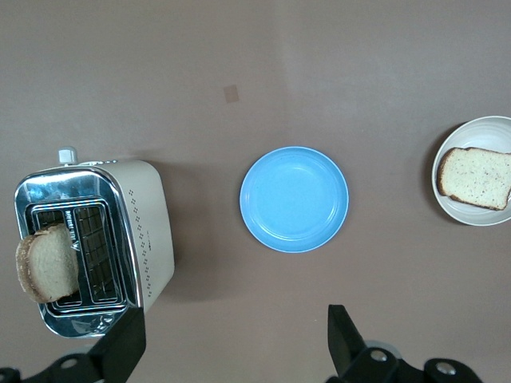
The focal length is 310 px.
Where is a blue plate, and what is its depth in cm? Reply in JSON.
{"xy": [293, 195], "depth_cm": 58.1}
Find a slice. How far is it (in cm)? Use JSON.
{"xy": [46, 263], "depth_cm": 40.4}
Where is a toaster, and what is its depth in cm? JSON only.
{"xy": [110, 203], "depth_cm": 41.4}
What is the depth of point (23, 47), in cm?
55.7
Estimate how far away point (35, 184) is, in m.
0.41
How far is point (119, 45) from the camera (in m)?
0.55
